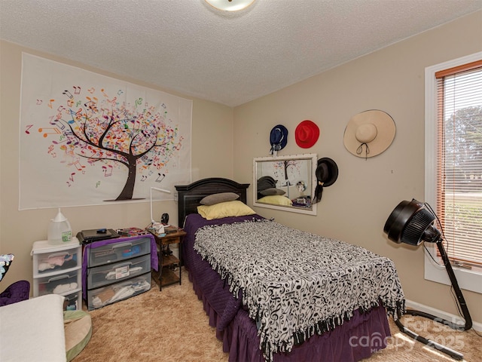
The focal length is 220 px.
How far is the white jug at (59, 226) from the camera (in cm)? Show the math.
Endpoints: (59, 208), (59, 244)
True span ≈ 34.9 cm
Span in the image = 244 − 208 = 36 px
Distance from the camera = focal length × true span / span in the image = 220 × 34.9 / 36 = 213.3 cm
